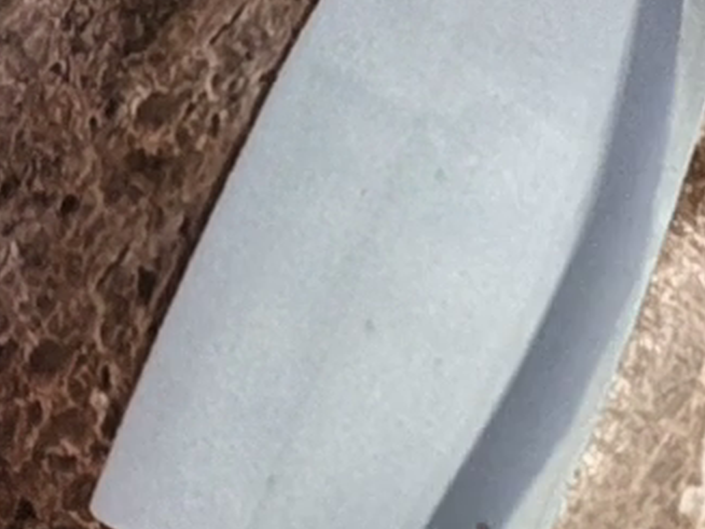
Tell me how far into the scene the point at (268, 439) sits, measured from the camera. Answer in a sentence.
Looking through the camera, the point at (268, 439) is about 10.0 centimetres away.

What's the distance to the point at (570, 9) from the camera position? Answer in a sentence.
The range from the camera to the point at (570, 9) is 11.0 centimetres.

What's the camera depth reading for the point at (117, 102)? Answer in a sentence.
The z-distance from the camera to the point at (117, 102) is 10.7 centimetres.

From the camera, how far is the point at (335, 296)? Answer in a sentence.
Along the camera's viewing axis, the point at (335, 296) is 10.3 centimetres out.

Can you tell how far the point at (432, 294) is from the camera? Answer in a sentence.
From the look of it, the point at (432, 294) is 10.4 centimetres from the camera.

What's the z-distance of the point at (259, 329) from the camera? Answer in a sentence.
The estimated depth of the point at (259, 329) from the camera is 10.3 centimetres.

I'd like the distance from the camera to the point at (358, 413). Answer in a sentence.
Relative to the camera, the point at (358, 413) sits at a depth of 10.1 centimetres.

